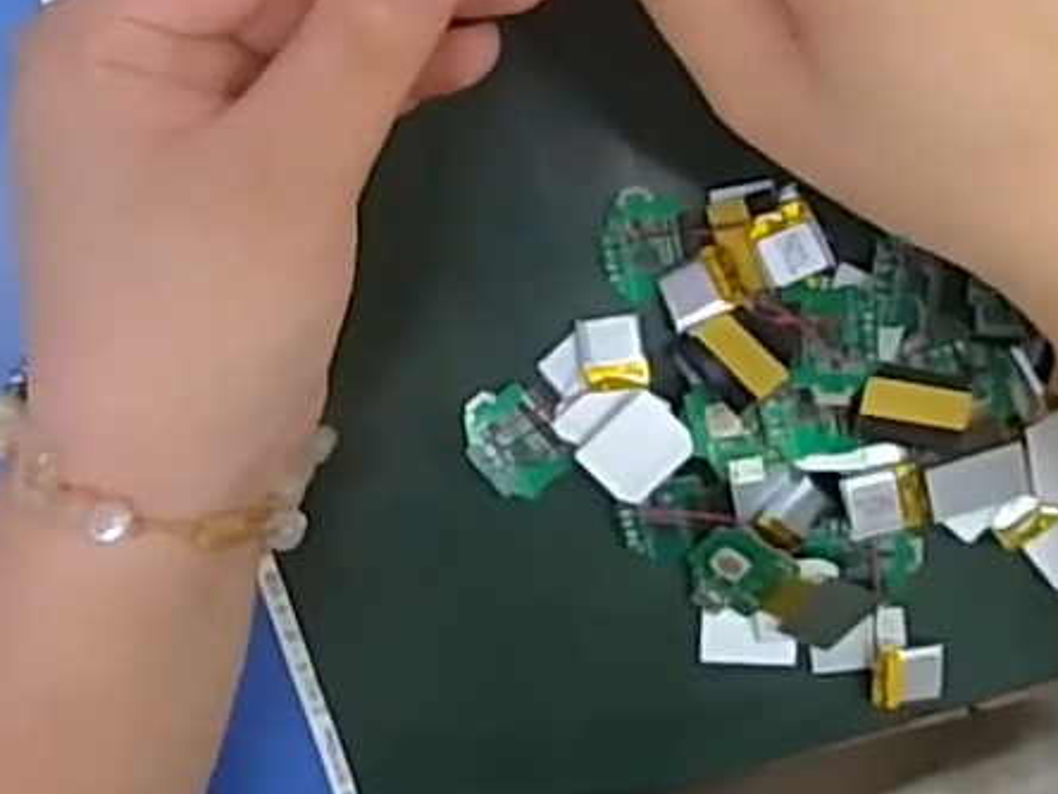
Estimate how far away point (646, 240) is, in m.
0.30
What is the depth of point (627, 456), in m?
0.30
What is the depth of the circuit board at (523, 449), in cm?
31.1
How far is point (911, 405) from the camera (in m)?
0.29
